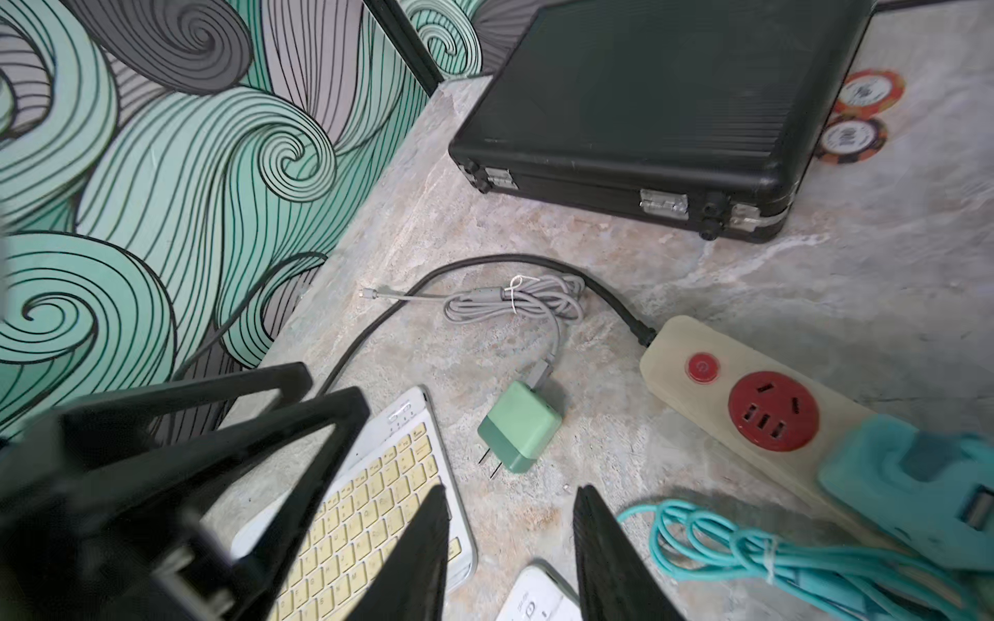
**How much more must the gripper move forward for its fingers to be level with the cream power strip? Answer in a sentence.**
Counting only the direction the gripper points, the cream power strip is ahead of the jaw tips by 0.075 m.

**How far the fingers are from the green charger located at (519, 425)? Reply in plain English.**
Straight-line range from the fingertips to the green charger located at (519, 425): 0.141 m.

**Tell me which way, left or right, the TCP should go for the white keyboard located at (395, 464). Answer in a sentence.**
To reach the white keyboard, the hand has to go left.

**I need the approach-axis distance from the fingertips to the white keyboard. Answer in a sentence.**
Moving straight along its axis, the tool tip reaches the level of the white keyboard after 0.148 m.

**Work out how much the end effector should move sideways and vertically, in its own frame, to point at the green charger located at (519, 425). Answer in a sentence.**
It's 0.008 m right and 0.083 m down in the gripper's frame.

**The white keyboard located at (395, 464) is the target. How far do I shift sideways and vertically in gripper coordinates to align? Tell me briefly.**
The gripper should go 0.096 m left and 0.159 m down.

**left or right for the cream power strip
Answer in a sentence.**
To line up with the cream power strip, the gripper must shift right.

